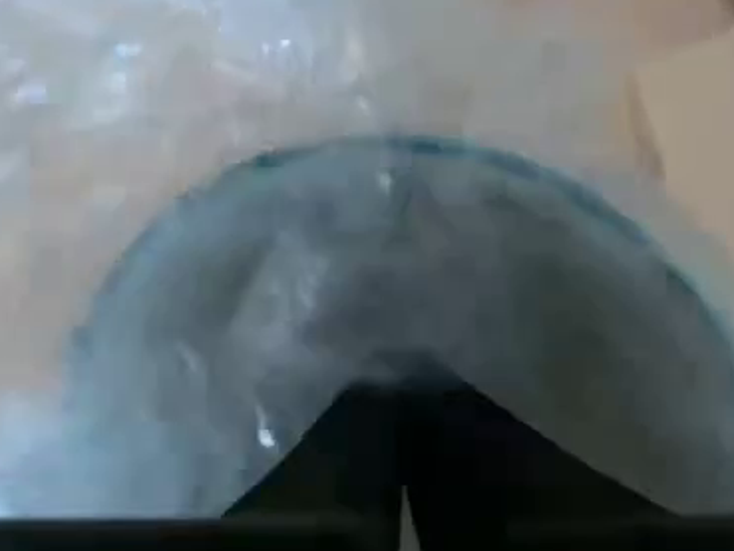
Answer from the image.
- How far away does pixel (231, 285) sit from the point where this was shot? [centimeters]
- Approx. 13.3 centimeters
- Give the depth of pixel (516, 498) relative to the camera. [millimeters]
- Approx. 61 millimeters
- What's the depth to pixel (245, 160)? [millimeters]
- Approx. 184 millimeters
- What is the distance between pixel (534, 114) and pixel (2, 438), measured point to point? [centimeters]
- Approx. 19.9 centimeters
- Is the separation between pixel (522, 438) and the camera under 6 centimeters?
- No
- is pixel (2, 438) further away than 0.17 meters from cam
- Yes
